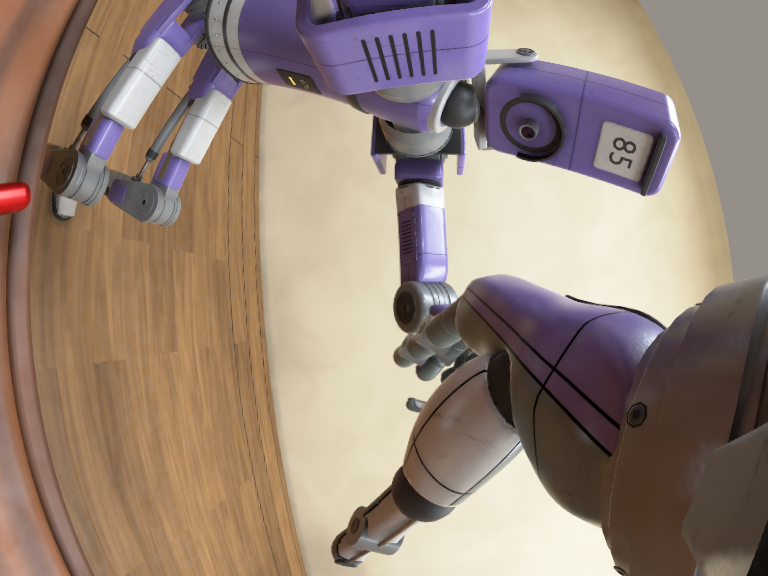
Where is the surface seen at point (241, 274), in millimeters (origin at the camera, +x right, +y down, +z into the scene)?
(-745, -71, 1782)

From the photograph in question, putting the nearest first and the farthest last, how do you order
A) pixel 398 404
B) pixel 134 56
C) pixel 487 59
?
pixel 487 59 → pixel 134 56 → pixel 398 404

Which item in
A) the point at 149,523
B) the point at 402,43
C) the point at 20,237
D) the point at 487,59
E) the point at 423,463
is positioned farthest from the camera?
the point at 149,523

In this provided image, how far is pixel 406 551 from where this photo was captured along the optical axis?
1771 millimetres

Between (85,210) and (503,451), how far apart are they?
1.231 metres

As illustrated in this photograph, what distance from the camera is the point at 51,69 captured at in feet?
0.498

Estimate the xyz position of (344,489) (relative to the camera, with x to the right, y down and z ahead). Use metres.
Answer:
(-0.229, 1.167, 1.854)

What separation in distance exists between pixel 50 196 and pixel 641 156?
1.301 meters

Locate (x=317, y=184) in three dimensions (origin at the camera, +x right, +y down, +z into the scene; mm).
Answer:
(-380, -591, 1975)

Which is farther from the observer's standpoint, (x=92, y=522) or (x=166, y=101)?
(x=166, y=101)

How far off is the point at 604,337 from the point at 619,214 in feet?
6.914

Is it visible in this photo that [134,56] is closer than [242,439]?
Yes

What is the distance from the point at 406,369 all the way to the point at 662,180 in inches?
63.44

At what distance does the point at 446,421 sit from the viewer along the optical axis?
0.087 metres

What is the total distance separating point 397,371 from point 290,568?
56.96 inches

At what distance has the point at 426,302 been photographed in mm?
594

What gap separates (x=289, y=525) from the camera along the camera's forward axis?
71.86 inches

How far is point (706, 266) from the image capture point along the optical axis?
1.566 meters

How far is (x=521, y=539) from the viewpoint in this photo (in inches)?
65.54

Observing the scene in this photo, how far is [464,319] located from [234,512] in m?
1.766

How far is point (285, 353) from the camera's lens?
6.403 feet

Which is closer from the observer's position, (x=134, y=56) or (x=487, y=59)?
(x=487, y=59)

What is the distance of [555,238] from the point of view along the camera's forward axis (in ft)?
5.727
